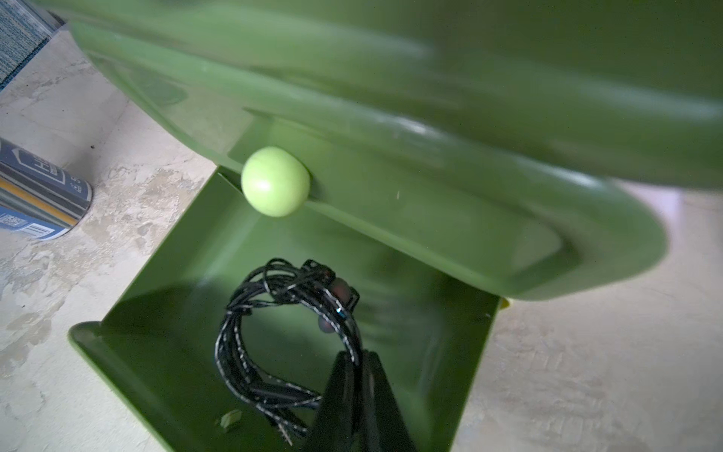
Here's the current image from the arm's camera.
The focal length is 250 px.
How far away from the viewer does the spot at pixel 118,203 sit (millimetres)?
264 mm.
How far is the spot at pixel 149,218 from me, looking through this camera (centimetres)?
25.1 cm.
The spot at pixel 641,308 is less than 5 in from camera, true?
No.
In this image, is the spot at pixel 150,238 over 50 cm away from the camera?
No.
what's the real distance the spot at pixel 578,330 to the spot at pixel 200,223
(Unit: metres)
0.271 m.
